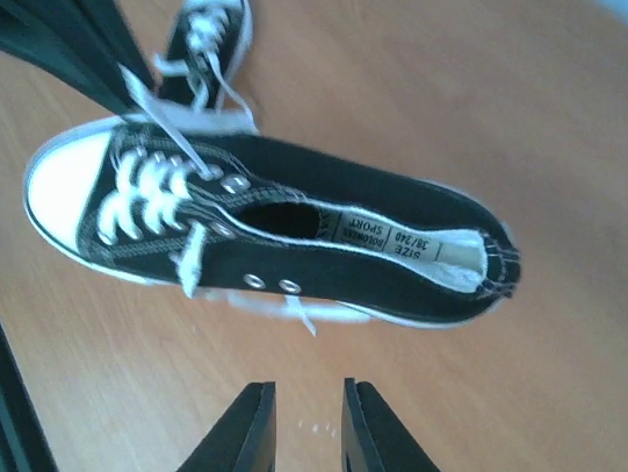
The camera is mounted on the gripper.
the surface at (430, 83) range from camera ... 19.1 in.
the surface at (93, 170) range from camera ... 6.6 in.
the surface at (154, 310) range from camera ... 16.3 in.
